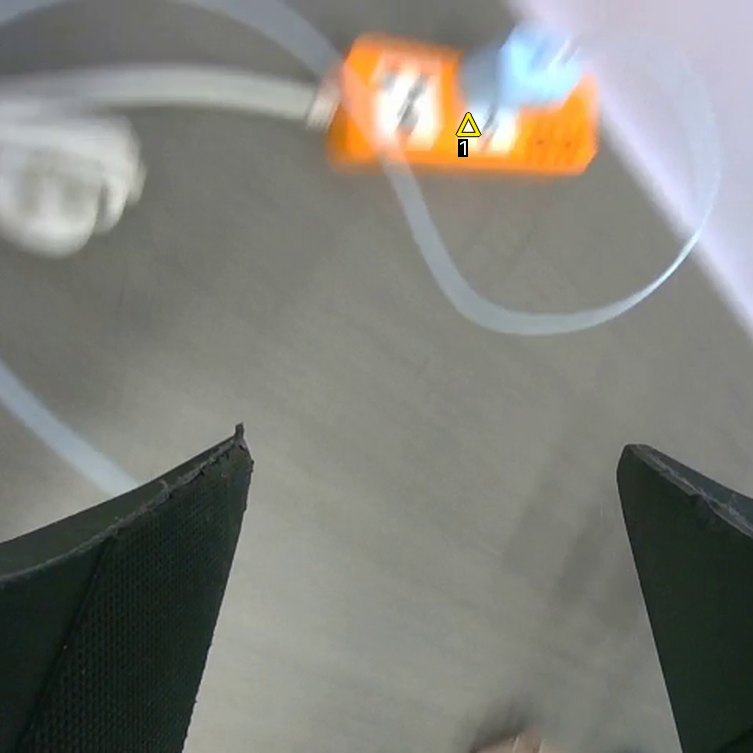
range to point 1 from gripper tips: 226 mm
